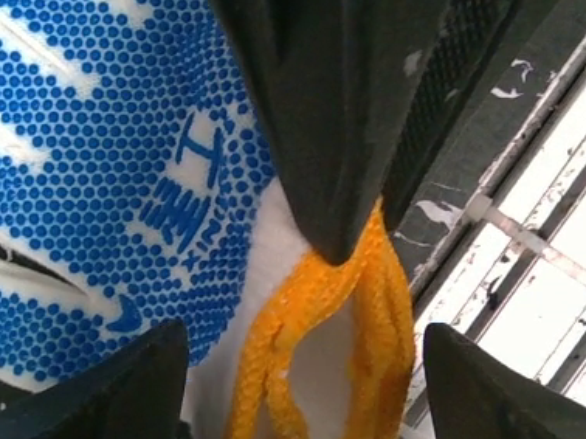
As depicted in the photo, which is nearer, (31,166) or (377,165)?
(377,165)

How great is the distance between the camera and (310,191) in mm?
102

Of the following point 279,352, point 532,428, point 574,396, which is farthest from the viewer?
point 574,396

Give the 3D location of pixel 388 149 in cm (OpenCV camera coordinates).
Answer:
(1.4, -1.0, 9.1)

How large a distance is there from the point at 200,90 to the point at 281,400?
0.098 metres

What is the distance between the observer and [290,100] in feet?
0.311

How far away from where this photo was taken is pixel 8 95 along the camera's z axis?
191 millimetres

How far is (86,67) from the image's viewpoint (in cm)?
19.0

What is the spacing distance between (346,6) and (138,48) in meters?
0.134

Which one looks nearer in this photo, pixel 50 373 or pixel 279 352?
pixel 279 352

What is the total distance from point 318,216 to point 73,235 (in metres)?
0.110

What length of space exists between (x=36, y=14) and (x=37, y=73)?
1.8cm

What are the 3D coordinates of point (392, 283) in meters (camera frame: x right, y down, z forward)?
(0.020, 0.012, 0.118)

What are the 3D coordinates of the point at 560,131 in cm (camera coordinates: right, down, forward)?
(8.2, -2.7, 18.5)

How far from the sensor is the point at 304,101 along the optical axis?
0.302ft

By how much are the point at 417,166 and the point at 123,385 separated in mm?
64

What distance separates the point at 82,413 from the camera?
8.7 centimetres

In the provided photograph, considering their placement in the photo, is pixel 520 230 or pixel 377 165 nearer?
pixel 377 165

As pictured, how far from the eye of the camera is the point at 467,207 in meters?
0.186

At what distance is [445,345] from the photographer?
5.02 inches

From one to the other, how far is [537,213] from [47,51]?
0.158 m

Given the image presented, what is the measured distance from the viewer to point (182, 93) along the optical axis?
187mm

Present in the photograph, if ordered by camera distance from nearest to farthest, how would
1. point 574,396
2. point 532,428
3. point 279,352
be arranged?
1. point 532,428
2. point 279,352
3. point 574,396
